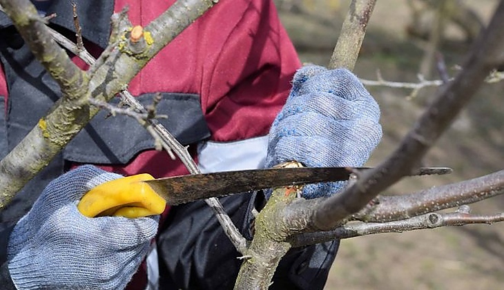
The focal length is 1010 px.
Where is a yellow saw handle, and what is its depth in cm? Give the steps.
Position in the image: (122, 199)
Opposite edges: (79, 202), (162, 197)
Size in the image = √((162 - 79)² + (202 - 197)²) = 83 px
True size ≈ 7.3 cm
Distance = focal length · true size / size in the image = 1010 · 7.3 / 83 = 88.8 cm
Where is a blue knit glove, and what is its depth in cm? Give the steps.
Position in the image: (325, 125)
Opposite edges: (303, 195), (350, 72)
Size in the image = √((350 - 303)² + (195 - 72)²) = 132 px
True size ≈ 12.0 cm
Distance = focal length · true size / size in the image = 1010 · 12.0 / 132 = 91.8 cm
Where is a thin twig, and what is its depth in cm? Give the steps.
Position in the image: (125, 111)
Opposite edges: (89, 101), (166, 117)
Size in the image = √((166 - 89)² + (117 - 101)²) = 79 px
True size ≈ 5.7 cm
Distance = focal length · true size / size in the image = 1010 · 5.7 / 79 = 72.9 cm
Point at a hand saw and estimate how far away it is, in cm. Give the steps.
Position in the image: (205, 186)
Opposite edges: (81, 200), (451, 170)
Size in the image = √((451 - 81)² + (200 - 170)²) = 371 px
True size ≈ 31.9 cm
Distance = focal length · true size / size in the image = 1010 · 31.9 / 371 = 86.8 cm
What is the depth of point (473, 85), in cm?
56.6
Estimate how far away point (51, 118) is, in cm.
79.5
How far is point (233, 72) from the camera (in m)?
1.11
